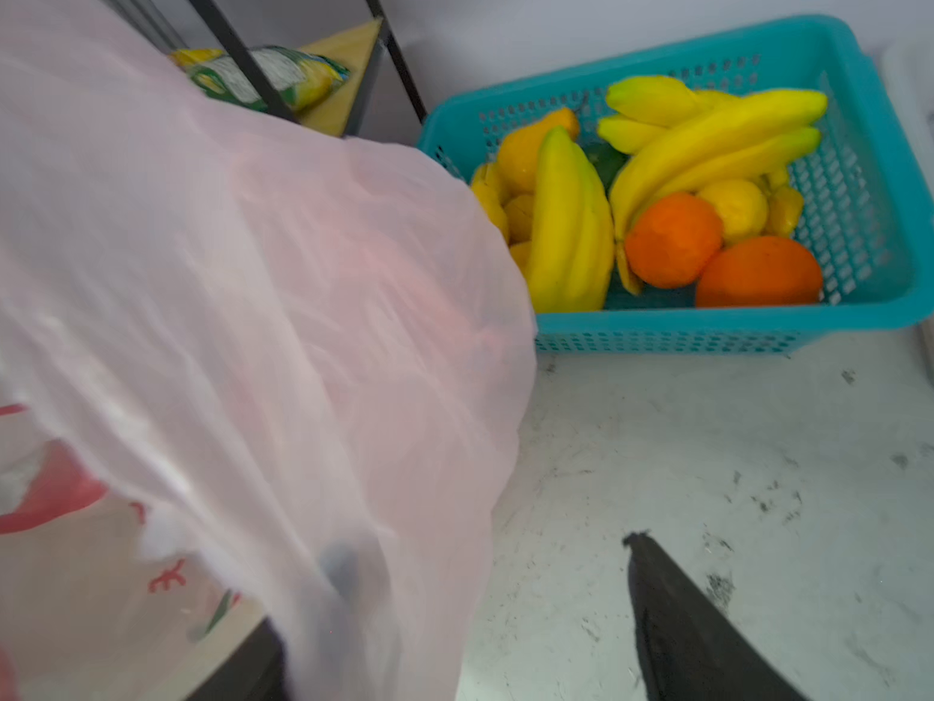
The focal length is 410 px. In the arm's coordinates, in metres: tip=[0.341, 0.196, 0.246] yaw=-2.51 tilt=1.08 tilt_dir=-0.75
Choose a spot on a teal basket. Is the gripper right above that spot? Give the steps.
Teal basket: at (891, 230)
Going straight down, the gripper lands at: (592, 594)
Offset right in the picture ≈ 0.200 m
Offset up in the picture ≈ 0.155 m
Picture right, in the arm's axes = (cos(yaw), sin(yaw)) = (cos(-2.51), sin(-2.51)) = (-0.807, -0.590)
Picture up, in the arm's axes = (-sin(yaw), cos(yaw)) = (0.590, -0.807)
Move = offset right × picture right + offset up × picture up = 0.200 × (-0.807, -0.590) + 0.155 × (0.590, -0.807) = (-0.070, -0.243) m
Target = tip + move = (0.341, 0.196) + (-0.070, -0.243) = (0.271, -0.047) m
Length of the move = √((-0.070)² + (-0.243)²) = 0.253 m
Lined up (within 0.02 m)? 0.253 ≥ 0.02, so no
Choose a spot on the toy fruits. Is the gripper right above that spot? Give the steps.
Toy fruits: at (671, 239)
Going straight down, the gripper lands at: (592, 594)
Offset right in the picture ≈ 0.098 m
Offset up in the picture ≈ 0.206 m
Picture right, in the arm's axes = (cos(yaw), sin(yaw)) = (cos(-2.51), sin(-2.51)) = (-0.807, -0.590)
Picture up, in the arm's axes = (-sin(yaw), cos(yaw)) = (0.590, -0.807)
Move = offset right × picture right + offset up × picture up = 0.098 × (-0.807, -0.590) + 0.206 × (0.590, -0.807) = (0.042, -0.224) m
Target = tip + move = (0.341, 0.196) + (0.042, -0.224) = (0.383, -0.028) m
Length of the move = √(0.042² + (-0.224)²) = 0.228 m
Lined up (within 0.02 m)? 0.228 ≥ 0.02, so no
